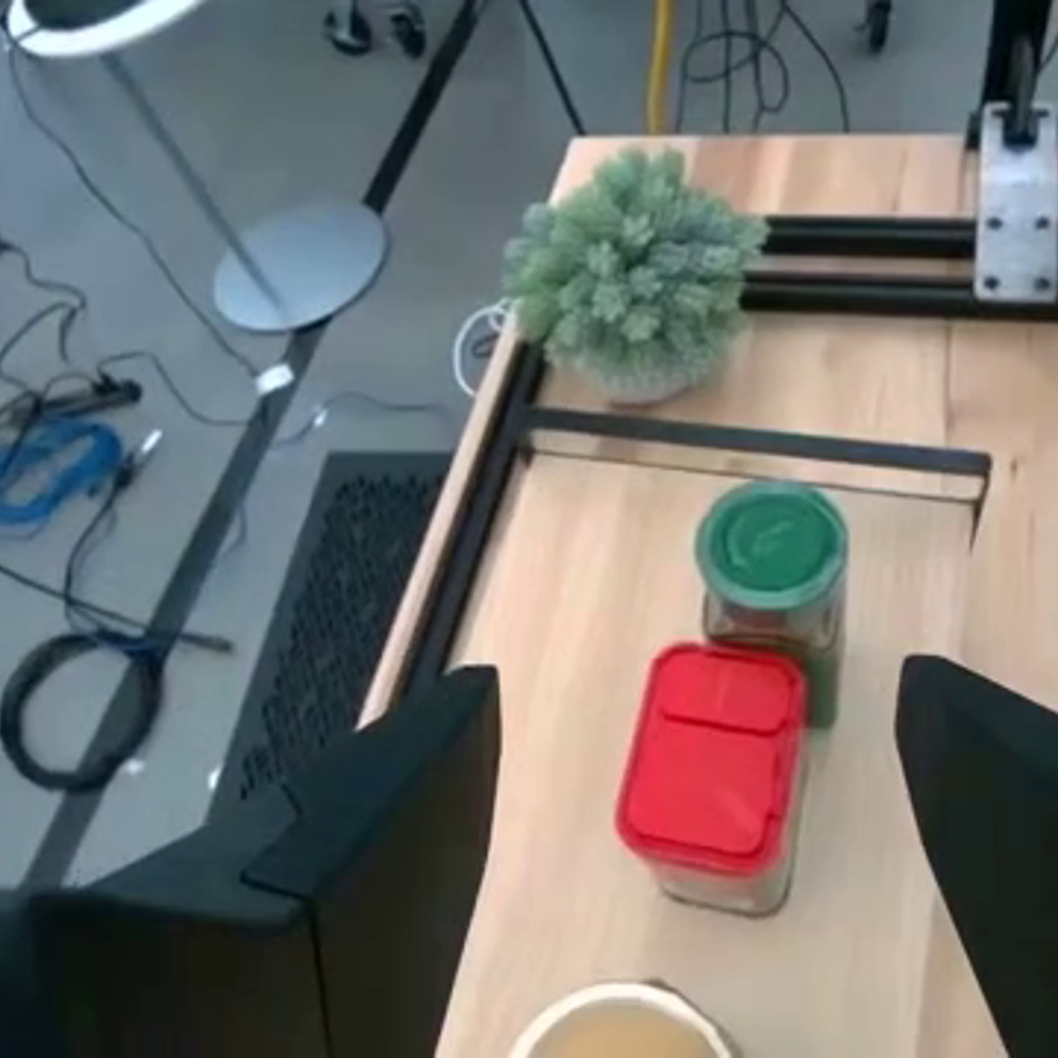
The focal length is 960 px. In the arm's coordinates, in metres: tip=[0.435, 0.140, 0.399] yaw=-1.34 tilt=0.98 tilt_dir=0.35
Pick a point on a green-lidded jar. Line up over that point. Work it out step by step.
Green-lidded jar: at (771, 539)
Going straight down, the gripper lands at: (795, 1031)
Gap right in the image: about 0.009 m (as if seen from straight overhead; perspective puts the point's pixel left of the landing spot)
Gap up in the image: about 0.114 m
Image right, in the arm's axes = (cos(yaw), sin(yaw)) = (cos(-1.34), sin(-1.34)) = (0.229, -0.973)
Image up, in the arm's axes = (-sin(yaw), cos(yaw)) = (0.973, 0.229)
Move = gap right * image right + gap up * image up = 0.009 * (0.229, -0.973) + 0.114 * (0.973, 0.229) = (0.113, 0.017) m
Target = tip + move = (0.435, 0.140) + (0.113, 0.017) = (0.548, 0.157) m
Distance to move = sqrt(0.113^2 + 0.017^2) = 0.114 m
Lined up to begin with (within 0.02 m)? 0.114 >= 0.02, so no
